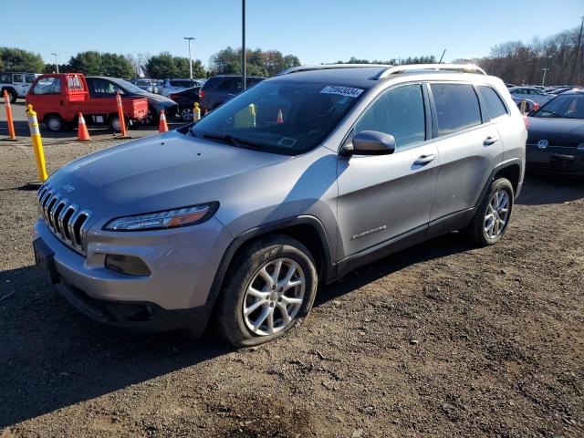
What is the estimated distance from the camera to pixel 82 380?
2.78 meters

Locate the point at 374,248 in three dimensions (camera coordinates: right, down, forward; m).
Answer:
(0.64, 0.23, 3.67)

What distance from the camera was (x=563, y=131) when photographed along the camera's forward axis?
806 cm

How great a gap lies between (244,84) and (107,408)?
971 centimetres

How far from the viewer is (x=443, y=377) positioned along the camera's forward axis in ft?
9.50

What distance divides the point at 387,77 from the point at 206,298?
2.30 m

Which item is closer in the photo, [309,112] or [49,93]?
[309,112]

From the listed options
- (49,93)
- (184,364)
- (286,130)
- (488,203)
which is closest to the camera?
(184,364)

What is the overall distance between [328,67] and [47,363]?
3555 millimetres

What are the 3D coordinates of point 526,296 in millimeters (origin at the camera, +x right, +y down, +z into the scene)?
(1996, 657, 4012)

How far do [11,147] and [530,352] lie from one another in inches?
452

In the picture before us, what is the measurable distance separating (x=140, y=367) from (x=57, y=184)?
1365mm

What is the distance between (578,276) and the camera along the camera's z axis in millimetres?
4449

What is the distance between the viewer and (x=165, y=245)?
8.53 ft

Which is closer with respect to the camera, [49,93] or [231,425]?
[231,425]

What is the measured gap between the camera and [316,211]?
3127 mm

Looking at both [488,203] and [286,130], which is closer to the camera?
[286,130]

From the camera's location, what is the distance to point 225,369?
292 centimetres

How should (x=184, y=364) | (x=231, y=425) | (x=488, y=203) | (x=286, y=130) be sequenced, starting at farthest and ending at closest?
(x=488, y=203) > (x=286, y=130) > (x=184, y=364) > (x=231, y=425)

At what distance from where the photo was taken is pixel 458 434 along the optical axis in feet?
7.97

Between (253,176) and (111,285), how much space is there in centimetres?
104

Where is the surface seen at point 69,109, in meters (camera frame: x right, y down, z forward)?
(-6.50, -3.19, 13.76)

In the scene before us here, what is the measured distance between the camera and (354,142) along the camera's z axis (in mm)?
3234
